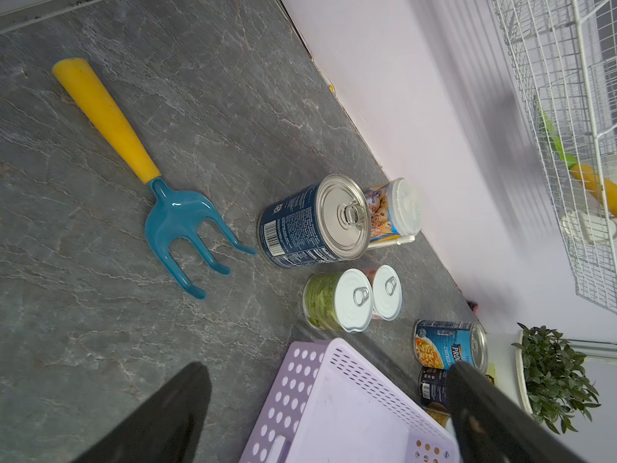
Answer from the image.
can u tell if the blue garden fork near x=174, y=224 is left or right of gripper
Left.
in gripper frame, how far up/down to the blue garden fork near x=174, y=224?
Down: 0.9 in.
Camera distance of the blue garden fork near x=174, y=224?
9.9 in.
